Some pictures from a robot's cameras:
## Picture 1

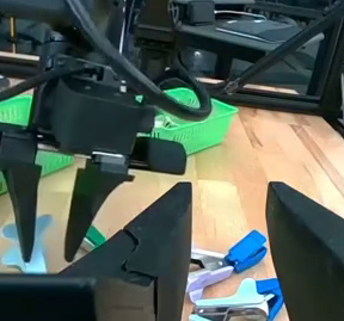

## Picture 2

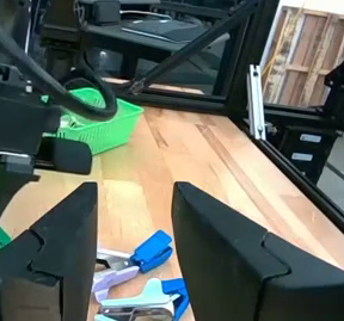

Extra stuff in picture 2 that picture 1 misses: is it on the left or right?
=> right
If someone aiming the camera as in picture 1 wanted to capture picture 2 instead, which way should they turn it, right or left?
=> right
